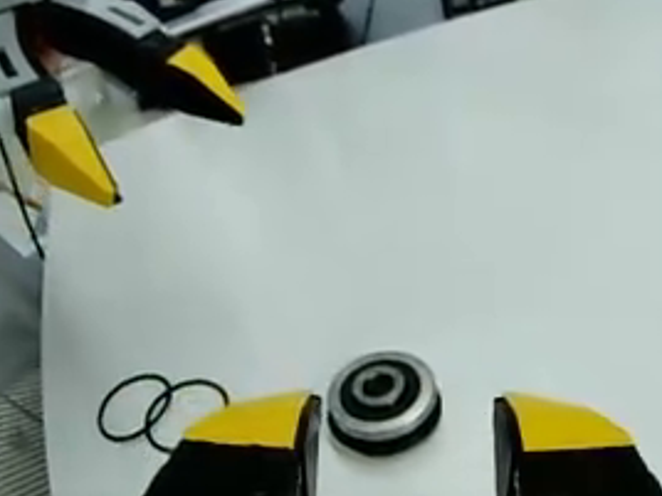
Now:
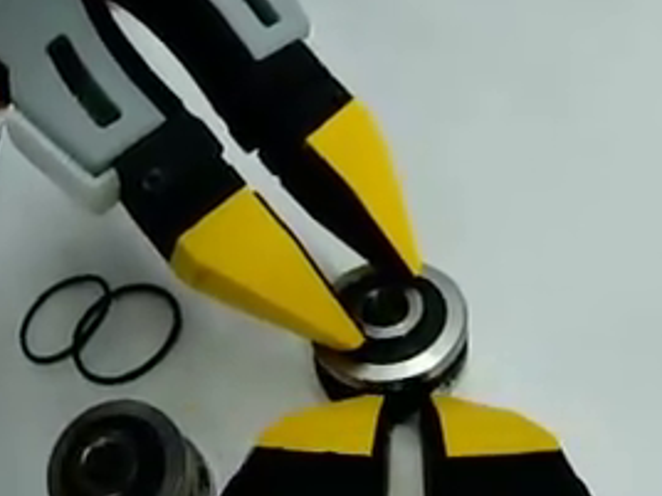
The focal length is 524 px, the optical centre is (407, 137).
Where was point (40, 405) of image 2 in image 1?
[120, 472]
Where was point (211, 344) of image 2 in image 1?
hidden
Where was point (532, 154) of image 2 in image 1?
[501, 257]
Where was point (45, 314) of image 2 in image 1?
[118, 403]
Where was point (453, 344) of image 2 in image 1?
[426, 405]
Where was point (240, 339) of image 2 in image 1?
hidden
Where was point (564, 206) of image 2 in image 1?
[525, 298]
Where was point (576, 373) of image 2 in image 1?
hidden
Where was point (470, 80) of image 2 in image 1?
[452, 194]
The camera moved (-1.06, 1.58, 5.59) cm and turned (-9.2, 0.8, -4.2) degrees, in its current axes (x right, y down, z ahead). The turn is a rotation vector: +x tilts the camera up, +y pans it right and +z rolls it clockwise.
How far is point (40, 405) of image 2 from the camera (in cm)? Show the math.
Same point in image 1: (120, 472)
Lens distortion: too large to triangulate
Depth by eye ≈ 12.2 cm
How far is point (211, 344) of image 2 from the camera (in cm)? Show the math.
Same point in image 1: hidden, so can't triangulate
Depth by eye ≈ 14.6 cm
